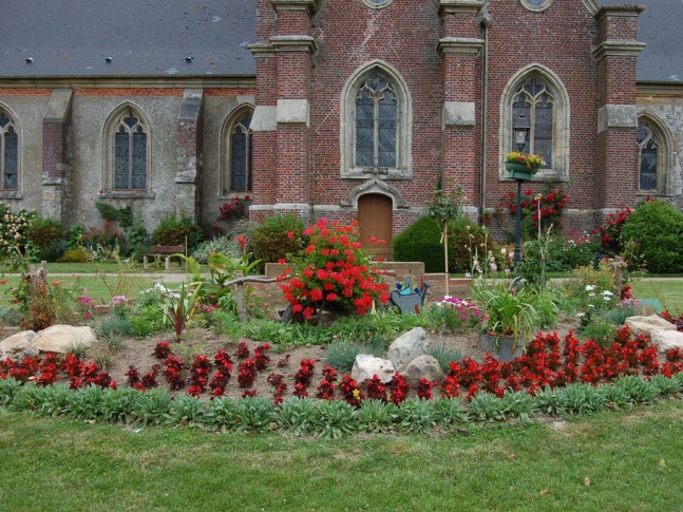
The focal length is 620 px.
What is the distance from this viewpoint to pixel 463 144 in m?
16.0

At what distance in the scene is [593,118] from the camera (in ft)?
56.7

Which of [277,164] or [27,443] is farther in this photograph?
[277,164]

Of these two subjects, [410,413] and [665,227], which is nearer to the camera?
[410,413]

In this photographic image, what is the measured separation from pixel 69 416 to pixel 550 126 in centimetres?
1585

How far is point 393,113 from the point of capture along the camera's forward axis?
17.0 meters

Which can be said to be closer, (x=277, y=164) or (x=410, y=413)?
(x=410, y=413)

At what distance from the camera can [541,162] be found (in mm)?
11109

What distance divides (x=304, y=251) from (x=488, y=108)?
11732 mm

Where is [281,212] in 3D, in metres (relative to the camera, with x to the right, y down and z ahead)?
(-1.55, -1.12, 16.00)

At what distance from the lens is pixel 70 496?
3727mm

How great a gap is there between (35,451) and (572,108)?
54.1 feet

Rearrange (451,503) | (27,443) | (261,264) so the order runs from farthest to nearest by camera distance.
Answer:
1. (261,264)
2. (27,443)
3. (451,503)

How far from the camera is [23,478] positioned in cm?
395

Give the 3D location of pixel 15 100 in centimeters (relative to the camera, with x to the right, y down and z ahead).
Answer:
(-1123, -535, 2160)

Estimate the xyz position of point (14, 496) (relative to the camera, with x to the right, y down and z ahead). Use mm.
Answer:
(-1947, 1433, 3731)

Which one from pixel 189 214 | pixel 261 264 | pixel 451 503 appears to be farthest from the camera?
pixel 189 214

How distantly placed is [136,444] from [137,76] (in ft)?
61.9

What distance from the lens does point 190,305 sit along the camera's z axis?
7.30 metres

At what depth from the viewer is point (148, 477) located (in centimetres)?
393

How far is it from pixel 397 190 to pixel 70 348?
38.0 feet

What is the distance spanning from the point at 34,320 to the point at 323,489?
16.5 feet

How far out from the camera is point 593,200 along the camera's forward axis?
17359mm
